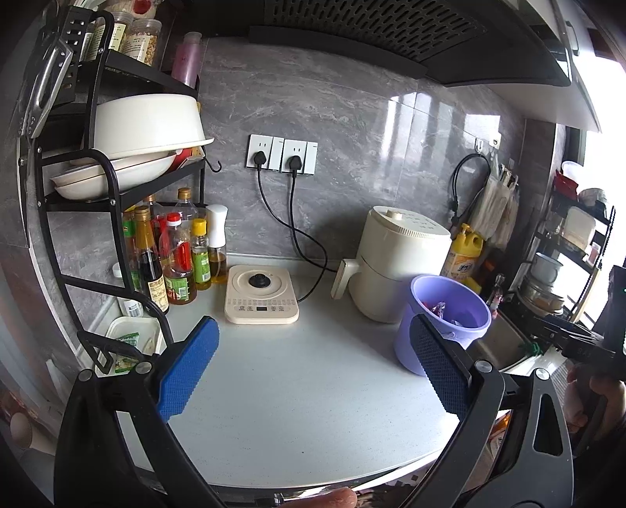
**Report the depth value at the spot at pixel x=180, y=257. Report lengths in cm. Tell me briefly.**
I'd estimate 47.3 cm.

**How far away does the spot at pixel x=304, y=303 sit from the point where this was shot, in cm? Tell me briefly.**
About 61.4 cm from the camera.

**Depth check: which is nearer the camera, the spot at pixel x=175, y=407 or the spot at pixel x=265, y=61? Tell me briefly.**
Pretty sure it's the spot at pixel x=175, y=407.

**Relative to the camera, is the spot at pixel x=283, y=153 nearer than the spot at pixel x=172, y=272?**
No.

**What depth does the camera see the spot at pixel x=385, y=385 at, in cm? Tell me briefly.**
Around 40.4 cm.

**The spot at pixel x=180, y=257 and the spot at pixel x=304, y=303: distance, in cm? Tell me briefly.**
About 32.8 cm, straight-line.

